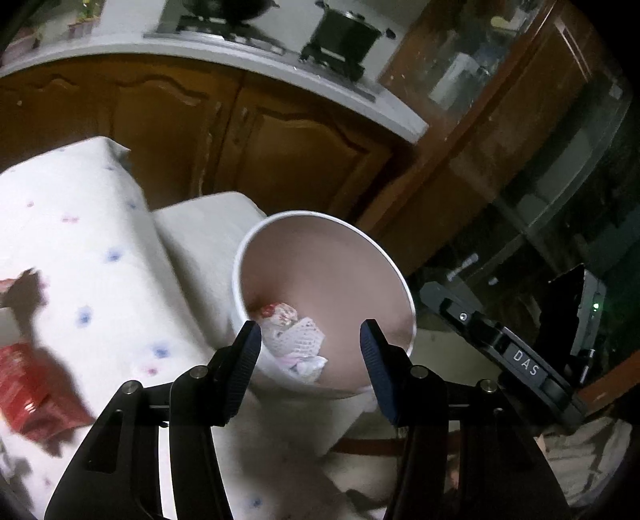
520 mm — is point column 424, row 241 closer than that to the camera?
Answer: No
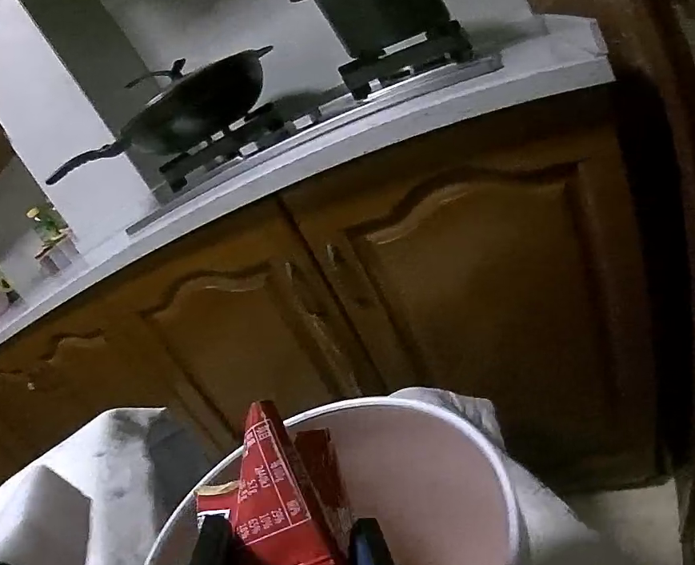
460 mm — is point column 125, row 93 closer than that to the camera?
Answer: No
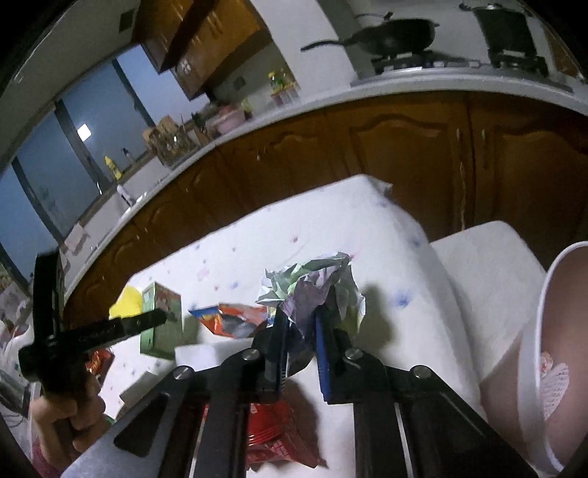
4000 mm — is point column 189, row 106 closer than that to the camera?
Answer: Yes
